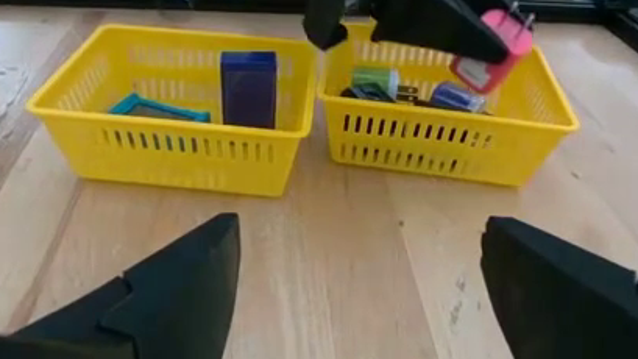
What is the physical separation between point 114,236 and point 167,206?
1.32 inches

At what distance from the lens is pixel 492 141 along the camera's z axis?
0.974ft

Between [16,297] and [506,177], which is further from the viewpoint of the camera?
[506,177]

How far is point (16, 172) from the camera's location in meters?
0.302

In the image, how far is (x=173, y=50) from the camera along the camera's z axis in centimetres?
35.0

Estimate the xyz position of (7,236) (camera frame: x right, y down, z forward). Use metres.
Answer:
(-0.165, 0.030, 0.265)

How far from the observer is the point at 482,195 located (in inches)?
12.59

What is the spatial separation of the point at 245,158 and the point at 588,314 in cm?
22.2

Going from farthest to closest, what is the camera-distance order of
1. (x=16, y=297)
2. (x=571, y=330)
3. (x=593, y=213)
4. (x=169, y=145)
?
(x=593, y=213) → (x=169, y=145) → (x=16, y=297) → (x=571, y=330)

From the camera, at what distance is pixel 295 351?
23.1cm

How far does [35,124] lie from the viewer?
0.339 meters

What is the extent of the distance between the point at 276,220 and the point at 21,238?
13.6 cm

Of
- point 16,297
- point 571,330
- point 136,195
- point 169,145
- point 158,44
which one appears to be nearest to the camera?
point 571,330

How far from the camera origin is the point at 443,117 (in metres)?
0.288

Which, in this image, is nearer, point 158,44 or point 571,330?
point 571,330

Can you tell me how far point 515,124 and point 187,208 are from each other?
0.633 ft

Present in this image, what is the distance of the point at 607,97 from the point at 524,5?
0.162m

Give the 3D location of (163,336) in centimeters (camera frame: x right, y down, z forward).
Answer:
(-2.1, 2.1, 6.8)

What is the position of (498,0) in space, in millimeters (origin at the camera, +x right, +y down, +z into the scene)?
(113, -113, 312)

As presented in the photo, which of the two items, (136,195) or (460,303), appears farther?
(136,195)

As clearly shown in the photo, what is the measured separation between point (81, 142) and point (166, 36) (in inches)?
4.25

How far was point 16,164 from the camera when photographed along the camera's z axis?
0.308 m

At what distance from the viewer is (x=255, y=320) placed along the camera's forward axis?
9.49 inches
